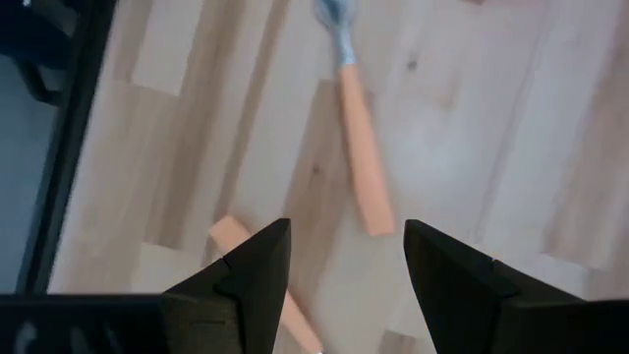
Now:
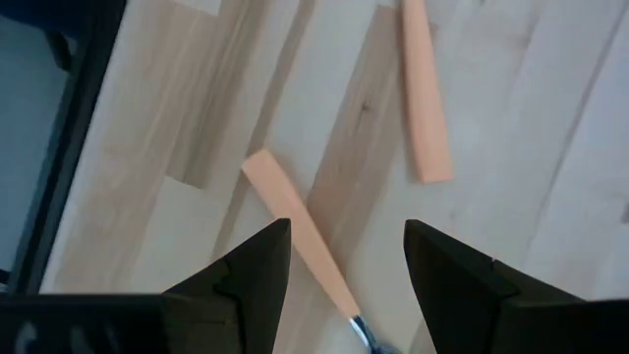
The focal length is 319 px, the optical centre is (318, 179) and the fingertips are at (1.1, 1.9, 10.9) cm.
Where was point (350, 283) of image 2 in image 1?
[313, 324]
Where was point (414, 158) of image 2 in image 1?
[361, 214]
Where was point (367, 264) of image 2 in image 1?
[326, 307]
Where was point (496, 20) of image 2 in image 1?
[424, 86]
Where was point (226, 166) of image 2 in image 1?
[197, 230]
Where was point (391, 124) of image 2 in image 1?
[339, 183]
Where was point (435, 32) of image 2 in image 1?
[372, 101]
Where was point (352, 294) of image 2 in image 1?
[315, 333]
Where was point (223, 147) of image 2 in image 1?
[193, 213]
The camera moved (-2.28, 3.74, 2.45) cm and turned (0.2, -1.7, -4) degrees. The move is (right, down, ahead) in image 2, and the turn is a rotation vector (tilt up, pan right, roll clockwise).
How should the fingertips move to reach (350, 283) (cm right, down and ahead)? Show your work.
Same point in image 1: (313, 324)
Lens distortion: small
With the camera's turn undone = (313, 324) rotated by (-0.2, 1.7, 4) degrees = (312, 325)
Parallax in y = 325 - 283 = 42 px
Pixels from centre = 325 - 179 = 146 px
Depth = (focal length × move down - pixels from centre × move ahead) / parallax = (319 × 3.74 - 146 × 2.45) / 42 = (1193.06 - 357.7) / 42 = 835.36 / 42 = 19.9 cm
Right of the camera = (x - centre x) × depth / focal length = (350 - 318) × 19.9 / 319 = 2.0 cm
Down from the camera = (y - centre y) × depth / focal length = (283 - 179) × 19.9 / 319 = 6.5 cm
From the fingertips = (right, down, depth) - fingertips = (2.0, 6.5, 19.9) - (1.1, 1.9, 10.9) = (0.9, 4.6, 9.0) cm
Is that point where the fingertips would close? no
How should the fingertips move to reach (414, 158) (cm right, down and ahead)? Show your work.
Same point in image 1: (361, 214)
Lens distortion: small
With the camera's turn undone = (361, 214) rotated by (-0.2, 1.7, 4) degrees = (368, 219)
Parallax in y = 219 - 158 = 61 px
Pixels from centre = 219 - 179 = 40 px
Depth = (focal length × move down - pixels from centre × move ahead) / parallax = (319 × 3.74 - 40 × 2.45) / 61 = (1193.06 - 98) / 61 = 1095.06 / 61 = 18.0 cm
Right of the camera = (x - centre x) × depth / focal length = (414 - 318) × 18.0 / 319 = 5.4 cm
Down from the camera = (y - centre y) × depth / focal length = (158 - 179) × 18.0 / 319 = -1.2 cm
From the fingertips = (right, down, depth) - fingertips = (5.4, -1.2, 18.0) - (1.1, 1.9, 10.9) = (4.3, -3.1, 7.1) cm
Is that point where the fingertips would close? no
